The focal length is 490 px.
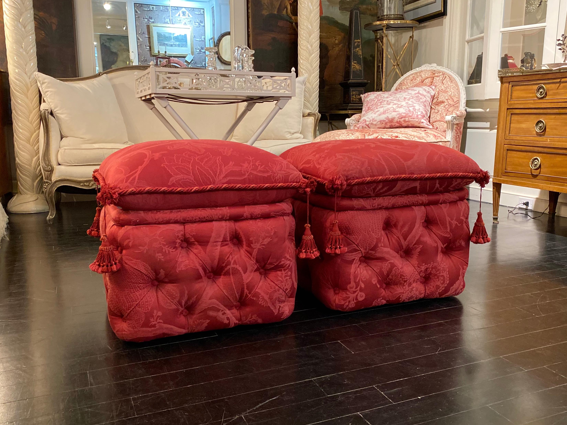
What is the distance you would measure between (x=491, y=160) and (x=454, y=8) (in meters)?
1.45

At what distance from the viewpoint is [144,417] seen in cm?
111

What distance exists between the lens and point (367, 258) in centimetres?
167

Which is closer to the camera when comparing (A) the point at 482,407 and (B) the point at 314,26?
(A) the point at 482,407

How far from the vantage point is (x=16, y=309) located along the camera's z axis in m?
1.76

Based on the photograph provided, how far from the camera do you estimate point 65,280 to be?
6.81ft

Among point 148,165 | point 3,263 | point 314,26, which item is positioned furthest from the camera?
point 314,26

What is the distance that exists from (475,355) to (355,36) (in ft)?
13.3

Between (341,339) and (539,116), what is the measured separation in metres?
2.17

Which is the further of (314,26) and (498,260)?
(314,26)

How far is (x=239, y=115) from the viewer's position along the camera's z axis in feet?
12.0

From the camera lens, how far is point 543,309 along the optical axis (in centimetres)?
177

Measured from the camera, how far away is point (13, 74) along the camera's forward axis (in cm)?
375

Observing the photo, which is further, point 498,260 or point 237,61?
point 237,61

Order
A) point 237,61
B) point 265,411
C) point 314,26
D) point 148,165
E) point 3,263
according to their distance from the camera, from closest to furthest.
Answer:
point 265,411 < point 148,165 < point 3,263 < point 237,61 < point 314,26

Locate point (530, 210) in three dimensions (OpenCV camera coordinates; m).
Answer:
(1.82, -0.02, 3.62)

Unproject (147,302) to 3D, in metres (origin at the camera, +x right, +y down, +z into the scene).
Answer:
(-0.39, 0.26, 1.42)

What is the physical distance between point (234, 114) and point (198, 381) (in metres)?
3.51

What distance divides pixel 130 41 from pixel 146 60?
22cm

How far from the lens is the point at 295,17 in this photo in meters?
4.89

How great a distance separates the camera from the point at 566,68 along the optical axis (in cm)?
272

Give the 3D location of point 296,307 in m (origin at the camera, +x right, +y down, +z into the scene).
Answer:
(0.05, 0.35, 1.78)

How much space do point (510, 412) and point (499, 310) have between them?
2.20ft
